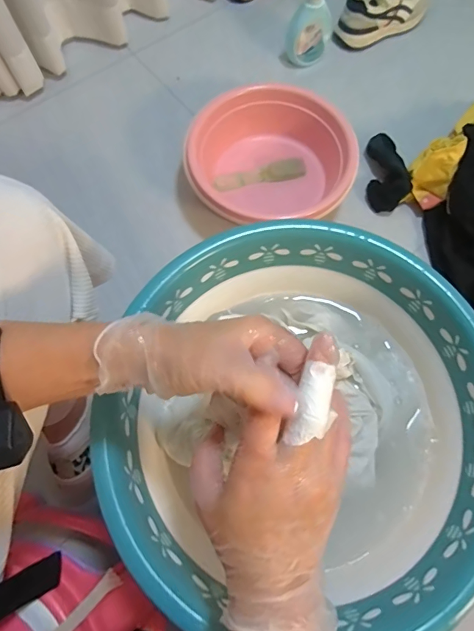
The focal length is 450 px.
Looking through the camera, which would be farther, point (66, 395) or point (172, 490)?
point (172, 490)

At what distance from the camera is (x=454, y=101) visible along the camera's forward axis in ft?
3.40

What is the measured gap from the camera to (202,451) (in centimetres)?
32.1

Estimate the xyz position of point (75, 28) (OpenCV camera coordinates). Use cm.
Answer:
(-36.8, -65.9, 98.4)

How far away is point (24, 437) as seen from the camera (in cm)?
27.7

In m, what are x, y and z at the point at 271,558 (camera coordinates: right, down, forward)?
(0.021, 0.144, 0.279)

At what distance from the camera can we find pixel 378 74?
1.04m

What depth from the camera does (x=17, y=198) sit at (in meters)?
0.35

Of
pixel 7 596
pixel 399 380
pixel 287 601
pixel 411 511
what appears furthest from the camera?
pixel 399 380

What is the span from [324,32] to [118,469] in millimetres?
1006

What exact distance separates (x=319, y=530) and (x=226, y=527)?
0.06m

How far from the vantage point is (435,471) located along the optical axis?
46.5 centimetres

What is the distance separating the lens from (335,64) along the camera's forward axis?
103.2 centimetres

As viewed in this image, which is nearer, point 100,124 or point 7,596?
point 7,596

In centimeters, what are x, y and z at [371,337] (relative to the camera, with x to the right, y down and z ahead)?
(15.8, 2.3, 52.2)

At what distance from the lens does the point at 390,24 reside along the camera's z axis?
1.02 meters

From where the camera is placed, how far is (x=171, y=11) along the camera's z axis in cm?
106.1

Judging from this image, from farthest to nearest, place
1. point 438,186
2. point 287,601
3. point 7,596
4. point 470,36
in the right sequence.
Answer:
1. point 470,36
2. point 438,186
3. point 7,596
4. point 287,601

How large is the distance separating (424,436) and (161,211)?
0.66 meters

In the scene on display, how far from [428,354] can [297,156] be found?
0.53 m

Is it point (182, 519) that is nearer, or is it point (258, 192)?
point (182, 519)

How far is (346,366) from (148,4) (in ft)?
3.39

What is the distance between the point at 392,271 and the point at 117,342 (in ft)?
1.00
